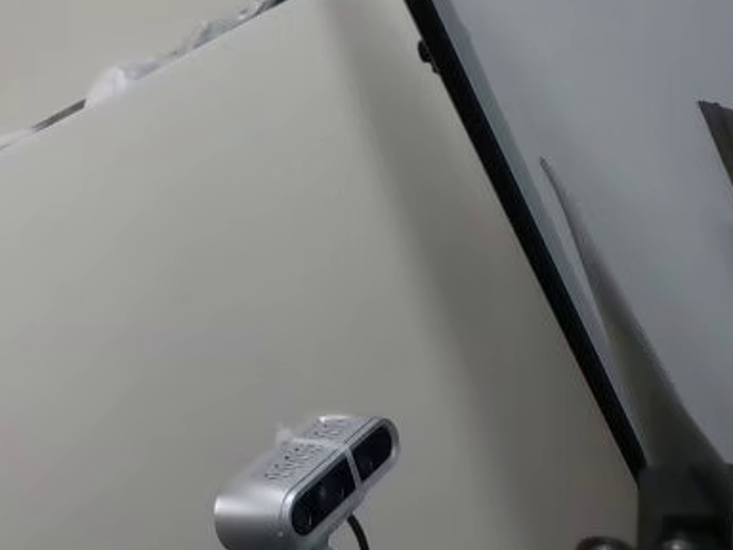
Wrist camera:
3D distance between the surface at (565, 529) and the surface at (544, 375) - 15.4 centimetres
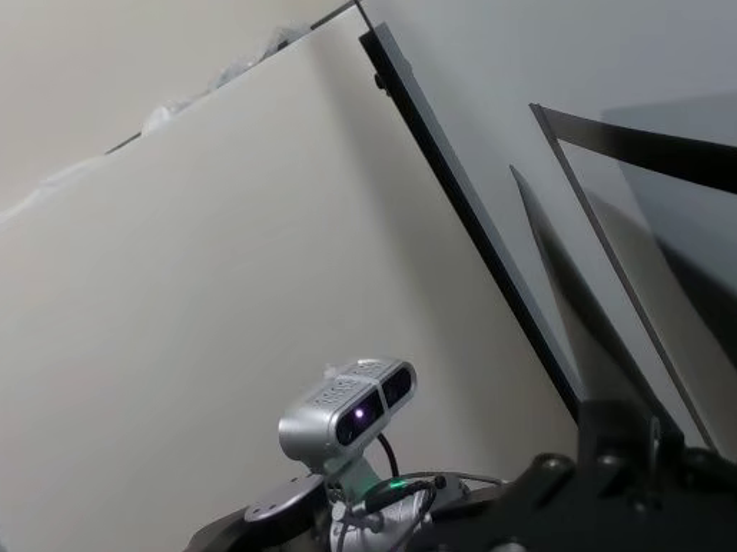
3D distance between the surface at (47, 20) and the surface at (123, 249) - 34.2 centimetres
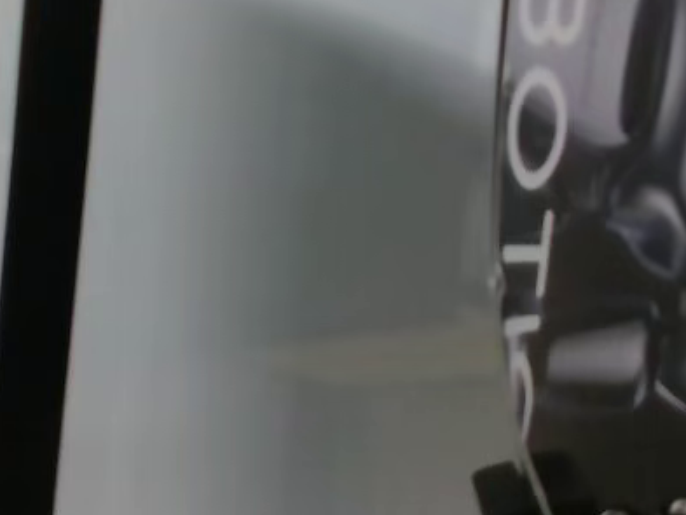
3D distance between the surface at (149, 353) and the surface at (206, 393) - 1.9 centimetres
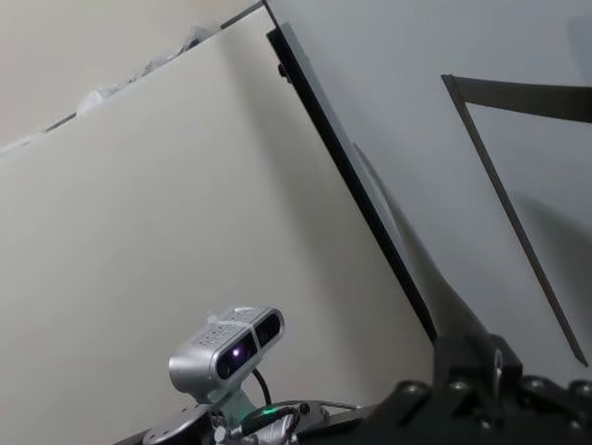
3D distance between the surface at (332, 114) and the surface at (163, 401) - 54.1 centimetres
